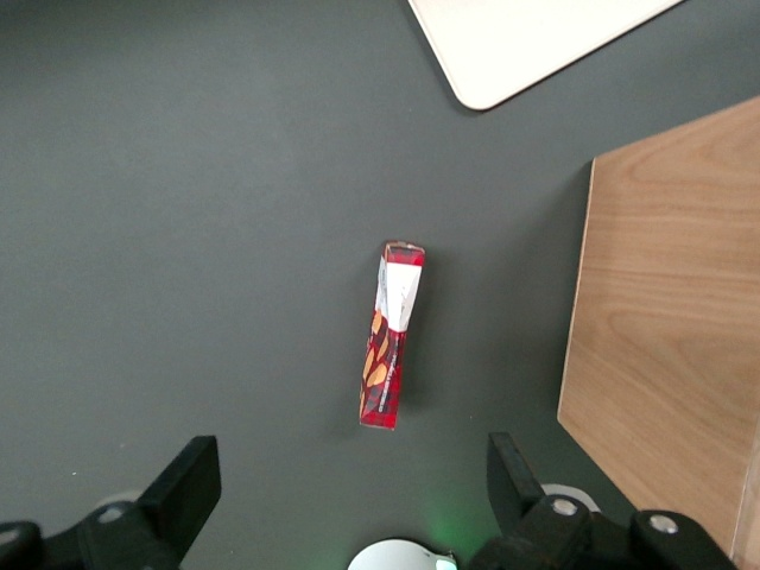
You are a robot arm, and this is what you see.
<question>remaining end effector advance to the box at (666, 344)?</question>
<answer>approx. 23.4 centimeters</answer>
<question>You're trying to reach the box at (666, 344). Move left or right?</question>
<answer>right</answer>
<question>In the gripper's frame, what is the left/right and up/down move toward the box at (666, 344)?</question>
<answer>right 26.2 centimeters, down 3.4 centimeters</answer>
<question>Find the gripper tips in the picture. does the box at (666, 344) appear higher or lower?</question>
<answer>higher</answer>
